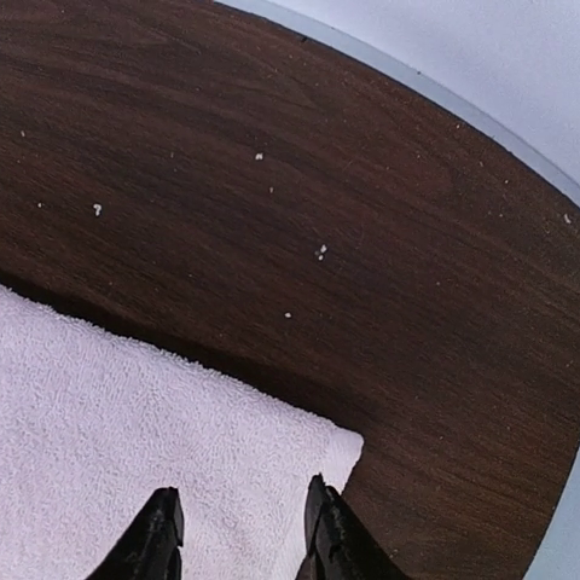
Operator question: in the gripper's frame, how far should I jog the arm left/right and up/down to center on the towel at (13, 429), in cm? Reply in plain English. Aligning the claw with the towel at (13, 429) in the gripper frame takes 11.0 centimetres left and 4.3 centimetres down.
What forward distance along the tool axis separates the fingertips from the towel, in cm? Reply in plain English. The approach depth from the fingertips to the towel is about 6.4 centimetres.
